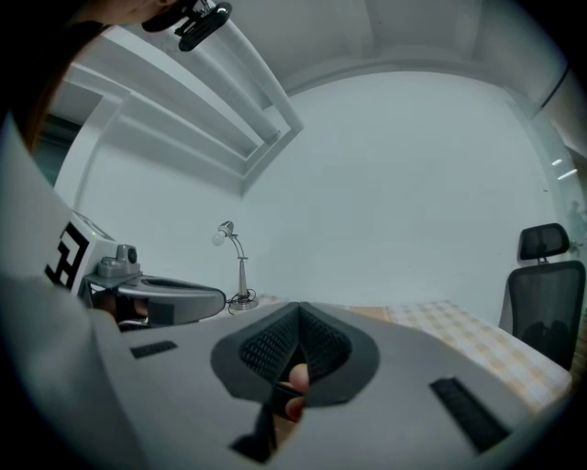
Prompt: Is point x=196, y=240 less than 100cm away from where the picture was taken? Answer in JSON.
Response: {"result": true}

